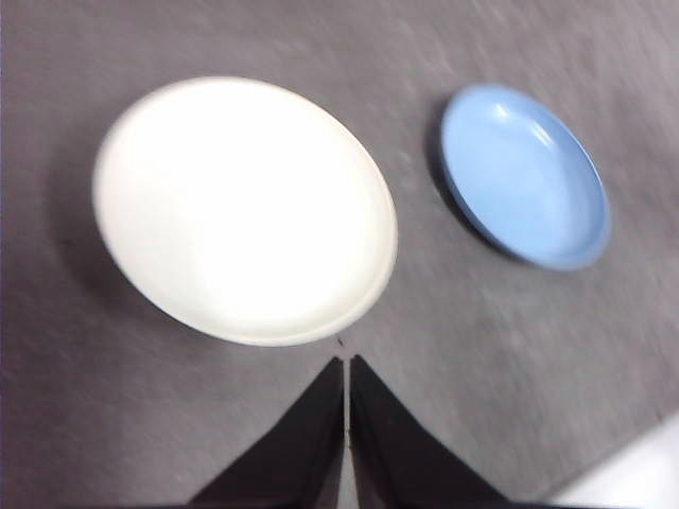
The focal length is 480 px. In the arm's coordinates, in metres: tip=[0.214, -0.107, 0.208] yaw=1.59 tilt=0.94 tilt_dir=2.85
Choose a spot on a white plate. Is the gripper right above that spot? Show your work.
White plate: at (244, 209)
Spot straight below the gripper: (223, 459)
Offset right in the image ≈ -0.007 m, after correcting for the viewing angle (in raw pixels, the point is right of the landing spot)
Offset up in the image ≈ 0.164 m
Image right, in the arm's axes = (cos(yaw), sin(yaw)) = (cos(1.59), sin(1.59)) = (-0.019, 1.000)
Image up, in the arm's axes = (-sin(yaw), cos(yaw)) = (-1.000, -0.019)
Move = offset right × image right + offset up × image up = -0.007 × (-0.019, 1.000) + 0.164 × (-1.000, -0.019) = (-0.164, -0.010) m
Target = tip + move = (0.214, -0.107) + (-0.164, -0.010) = (0.050, -0.117) m
Length of the move = √((-0.164)² + (-0.010)²) = 0.164 m
Lined up (within 0.02 m)? 0.164 ≥ 0.02, so no
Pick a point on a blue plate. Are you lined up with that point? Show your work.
Blue plate: at (524, 182)
Spot straight below the gripper: (223, 459)
Offset right in the image ≈ 0.271 m
Offset up in the image ≈ 0.272 m
Image right, in the arm's axes = (cos(yaw), sin(yaw)) = (cos(1.59), sin(1.59)) = (-0.019, 1.000)
Image up, in the arm's axes = (-sin(yaw), cos(yaw)) = (-1.000, -0.019)
Move = offset right × image right + offset up × image up = 0.271 × (-0.019, 1.000) + 0.272 × (-1.000, -0.019) = (-0.277, 0.266) m
Target = tip + move = (0.214, -0.107) + (-0.277, 0.266) = (-0.063, 0.159) m
Length of the move = √((-0.277)² + 0.266²) = 0.384 m
Lined up (within 0.02 m)? 0.384 ≥ 0.02, so no
